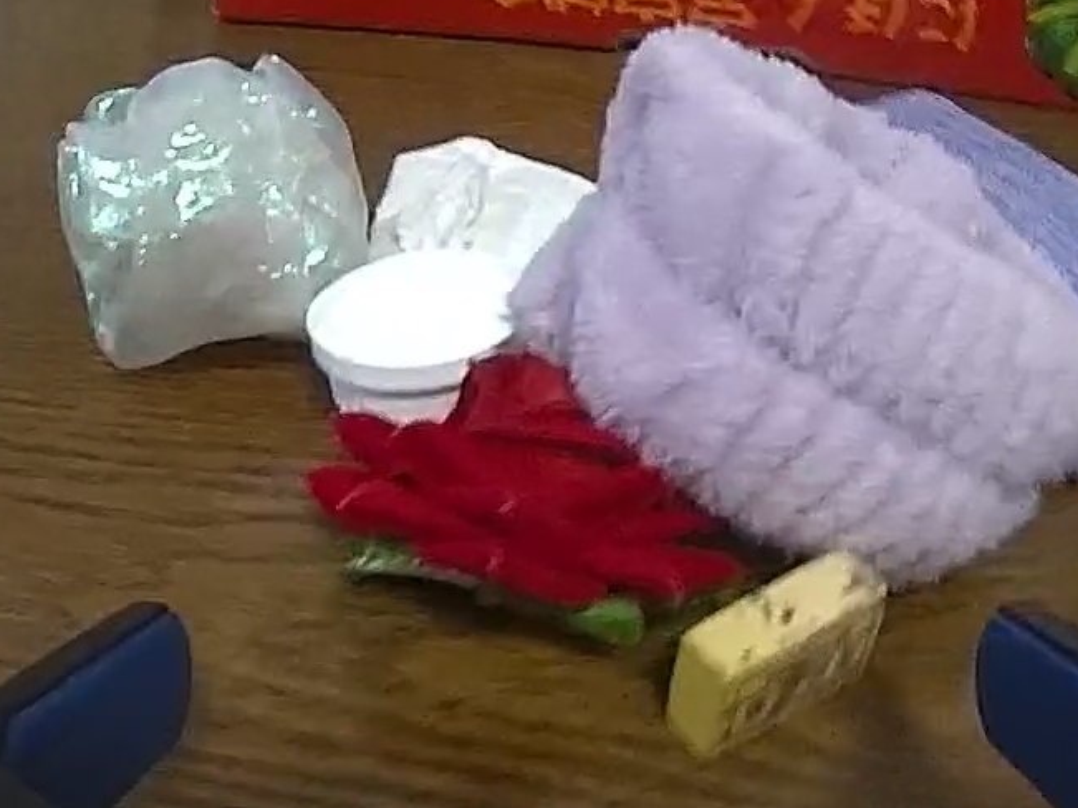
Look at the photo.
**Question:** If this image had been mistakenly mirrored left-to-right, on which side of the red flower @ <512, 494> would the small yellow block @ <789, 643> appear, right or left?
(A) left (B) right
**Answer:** (A) left

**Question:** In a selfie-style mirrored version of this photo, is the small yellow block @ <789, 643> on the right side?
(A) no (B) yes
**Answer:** (A) no

